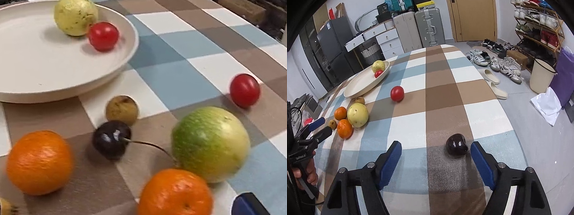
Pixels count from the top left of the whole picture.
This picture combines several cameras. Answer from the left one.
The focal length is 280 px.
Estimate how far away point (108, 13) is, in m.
0.382
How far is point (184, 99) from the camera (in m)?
0.298
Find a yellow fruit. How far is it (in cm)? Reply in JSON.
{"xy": [76, 14], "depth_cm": 34.6}
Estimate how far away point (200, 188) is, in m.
0.166
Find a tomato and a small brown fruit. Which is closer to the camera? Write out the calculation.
Tomato: at (103, 36), depth ~ 33.3 cm
Small brown fruit: at (121, 109), depth ~ 23.9 cm
Comparison: 23.9 < 33.3
Answer: small brown fruit
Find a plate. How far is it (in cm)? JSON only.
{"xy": [14, 68], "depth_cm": 31.5}
